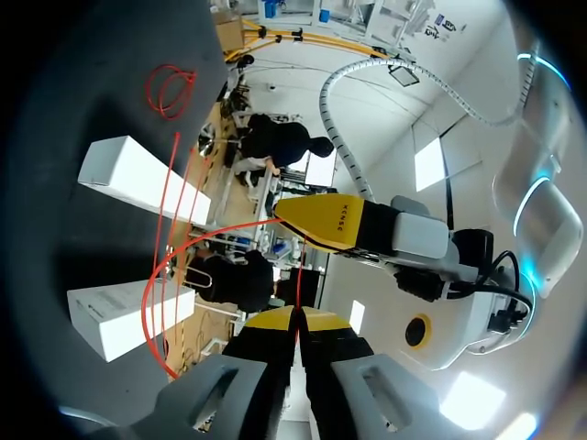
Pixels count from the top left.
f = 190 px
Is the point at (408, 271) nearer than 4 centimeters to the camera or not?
nope
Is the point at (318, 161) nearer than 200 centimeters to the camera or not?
nope
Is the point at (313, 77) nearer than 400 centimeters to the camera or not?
yep
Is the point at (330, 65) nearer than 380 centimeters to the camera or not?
yep
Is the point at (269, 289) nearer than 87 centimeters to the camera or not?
nope
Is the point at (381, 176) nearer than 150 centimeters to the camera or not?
nope
